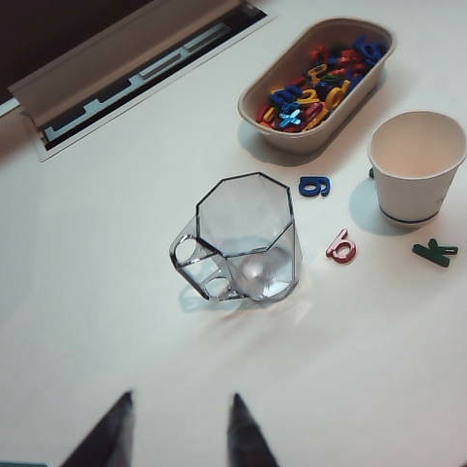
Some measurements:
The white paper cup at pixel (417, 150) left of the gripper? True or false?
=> False
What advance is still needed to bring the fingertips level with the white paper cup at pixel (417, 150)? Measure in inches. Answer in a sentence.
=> Ignoring sideways offset, the white paper cup at pixel (417, 150) is ahead of the fingertips along the tool axis by 12.3 in.
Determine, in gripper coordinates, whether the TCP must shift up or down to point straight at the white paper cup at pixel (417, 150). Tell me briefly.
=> The gripper should go down.
